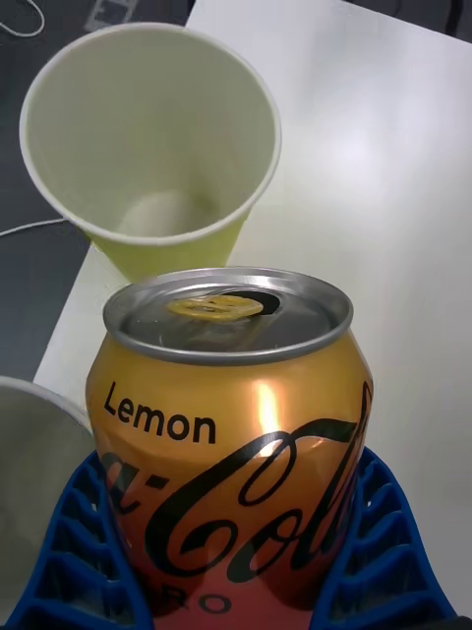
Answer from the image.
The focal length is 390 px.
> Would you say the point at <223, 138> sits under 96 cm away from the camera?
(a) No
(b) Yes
(b)
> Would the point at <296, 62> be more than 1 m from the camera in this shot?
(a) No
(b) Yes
(a)
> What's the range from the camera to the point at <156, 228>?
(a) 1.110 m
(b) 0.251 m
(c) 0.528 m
(c)
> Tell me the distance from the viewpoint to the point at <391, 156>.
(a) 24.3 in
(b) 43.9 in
(a)
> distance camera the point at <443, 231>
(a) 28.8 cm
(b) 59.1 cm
(b)
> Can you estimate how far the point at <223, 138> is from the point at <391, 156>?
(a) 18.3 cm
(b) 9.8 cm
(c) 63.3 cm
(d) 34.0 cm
(d)
